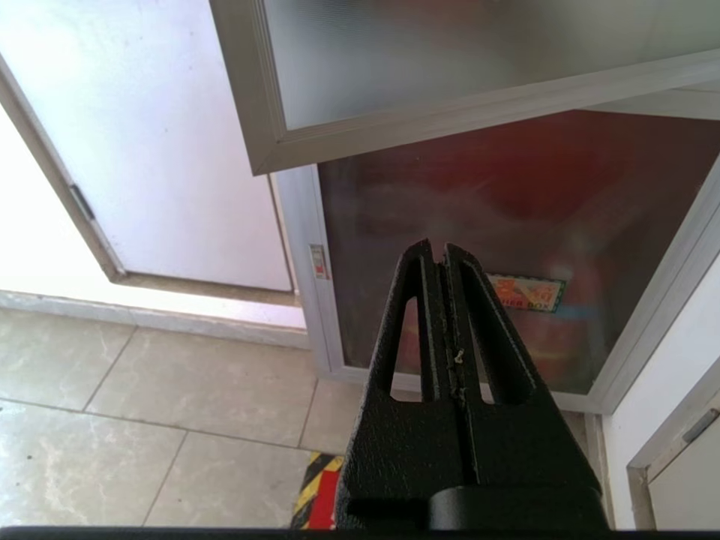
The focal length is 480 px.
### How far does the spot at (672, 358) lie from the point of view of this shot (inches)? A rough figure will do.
I'd estimate 33 in.

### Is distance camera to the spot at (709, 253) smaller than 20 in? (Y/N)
N

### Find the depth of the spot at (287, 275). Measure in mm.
1317 mm from the camera.

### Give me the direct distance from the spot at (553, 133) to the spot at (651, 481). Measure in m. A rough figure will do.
It comes to 0.76 m.

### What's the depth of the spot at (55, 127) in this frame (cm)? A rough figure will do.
I'd estimate 111 cm.

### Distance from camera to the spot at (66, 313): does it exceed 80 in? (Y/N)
N

